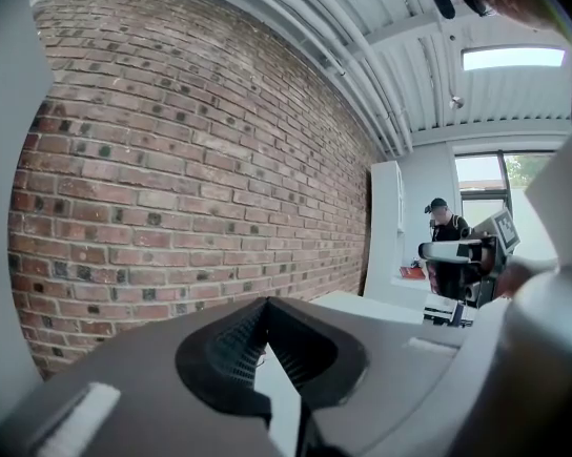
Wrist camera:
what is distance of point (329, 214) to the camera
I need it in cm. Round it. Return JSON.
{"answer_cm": 103}
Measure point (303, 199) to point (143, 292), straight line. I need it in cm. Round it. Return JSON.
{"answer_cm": 79}
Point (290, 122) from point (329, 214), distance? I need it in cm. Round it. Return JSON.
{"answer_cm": 61}
